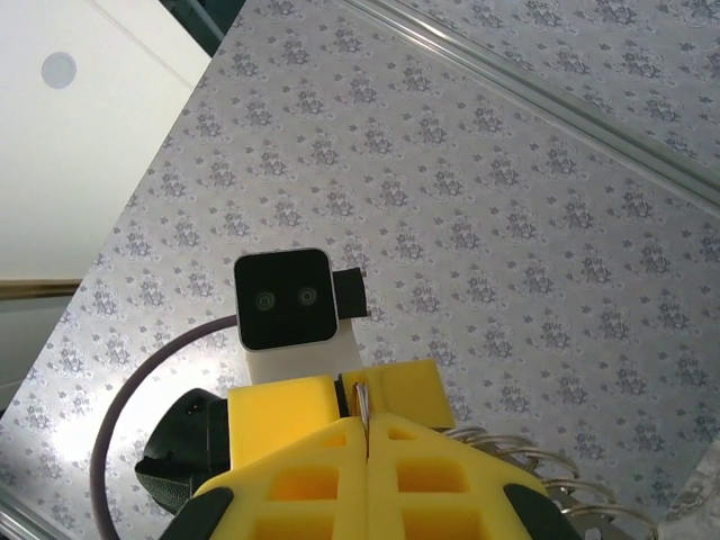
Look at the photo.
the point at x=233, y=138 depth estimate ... 72.6 cm
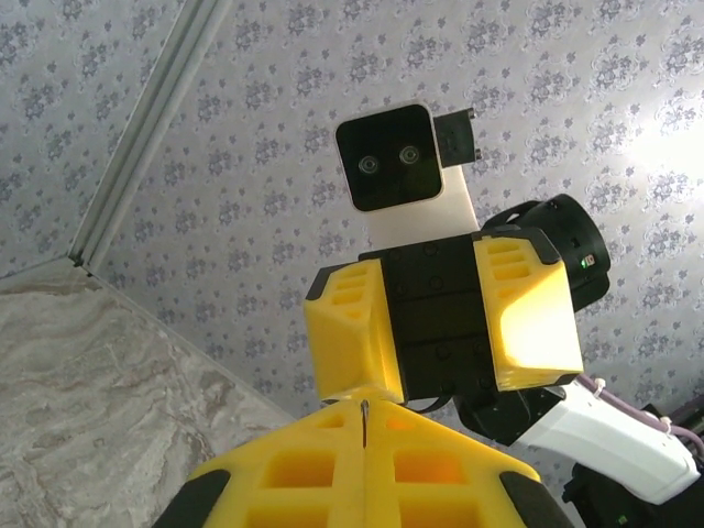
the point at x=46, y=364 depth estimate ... 58.2 cm
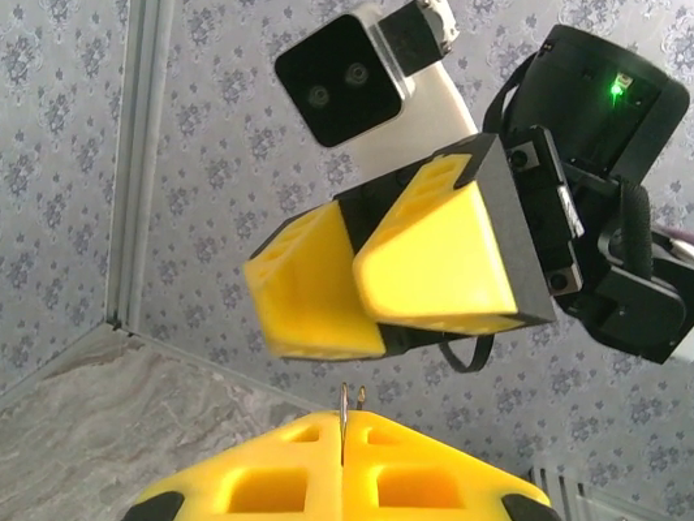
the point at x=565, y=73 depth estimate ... 22.5 cm
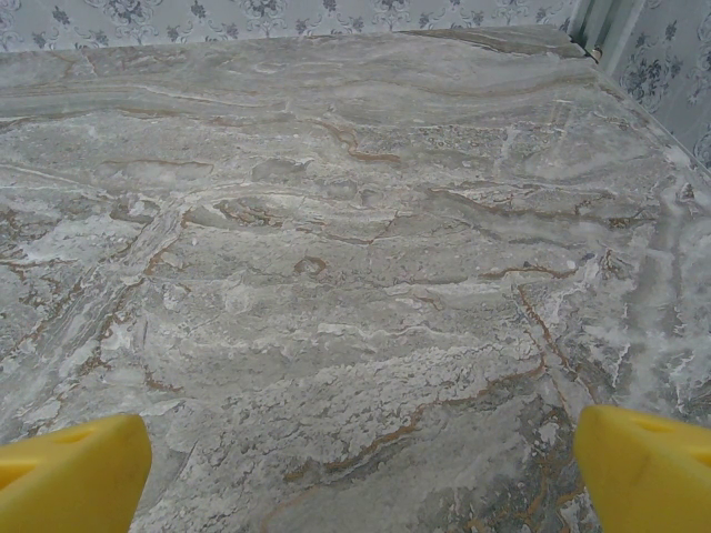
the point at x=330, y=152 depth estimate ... 26.4 cm
